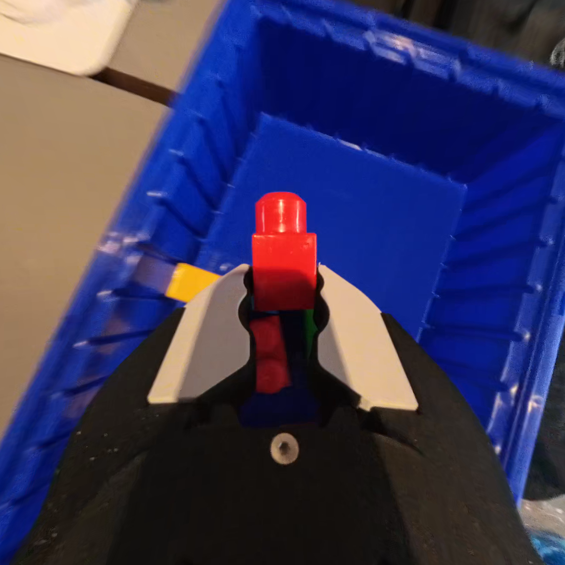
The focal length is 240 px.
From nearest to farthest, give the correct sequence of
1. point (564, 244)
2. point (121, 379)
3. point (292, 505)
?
point (292, 505) → point (121, 379) → point (564, 244)

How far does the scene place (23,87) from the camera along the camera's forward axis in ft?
0.874

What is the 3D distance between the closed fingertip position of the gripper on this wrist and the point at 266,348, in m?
0.081

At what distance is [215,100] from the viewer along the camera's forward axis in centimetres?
17.1

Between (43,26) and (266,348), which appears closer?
(266,348)

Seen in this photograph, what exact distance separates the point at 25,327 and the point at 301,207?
0.991 ft

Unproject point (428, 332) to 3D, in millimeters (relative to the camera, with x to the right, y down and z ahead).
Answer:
(139, 48, 226)

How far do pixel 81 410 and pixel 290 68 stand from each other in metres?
0.310

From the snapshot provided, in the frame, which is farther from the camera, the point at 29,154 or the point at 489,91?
the point at 29,154

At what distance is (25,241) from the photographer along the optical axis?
24.6 cm

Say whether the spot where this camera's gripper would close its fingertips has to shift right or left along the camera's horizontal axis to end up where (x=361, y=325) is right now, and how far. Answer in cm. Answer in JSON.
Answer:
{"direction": "right", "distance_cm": 2.9}

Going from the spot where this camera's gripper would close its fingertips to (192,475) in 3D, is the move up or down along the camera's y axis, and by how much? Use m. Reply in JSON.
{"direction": "down", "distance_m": 0.045}

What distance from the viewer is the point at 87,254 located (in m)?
0.245

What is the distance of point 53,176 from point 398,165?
0.371m

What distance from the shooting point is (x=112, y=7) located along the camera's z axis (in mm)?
276

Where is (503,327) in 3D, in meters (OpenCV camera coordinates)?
(0.147, 0.030, 0.157)

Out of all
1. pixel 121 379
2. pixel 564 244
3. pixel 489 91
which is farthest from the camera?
pixel 489 91

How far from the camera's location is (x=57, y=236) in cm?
24.7

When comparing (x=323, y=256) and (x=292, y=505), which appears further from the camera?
(x=323, y=256)

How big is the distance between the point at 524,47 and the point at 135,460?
198.9 cm

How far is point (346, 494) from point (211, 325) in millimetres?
61

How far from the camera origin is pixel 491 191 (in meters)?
0.216

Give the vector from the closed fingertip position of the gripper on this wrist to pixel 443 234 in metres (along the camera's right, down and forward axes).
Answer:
(0.167, -0.042, 0.102)

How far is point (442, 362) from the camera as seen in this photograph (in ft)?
0.642

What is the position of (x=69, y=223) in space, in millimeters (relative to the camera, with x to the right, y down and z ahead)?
(-224, -62, 249)

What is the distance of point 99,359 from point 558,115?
0.357m

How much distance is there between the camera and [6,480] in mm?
133
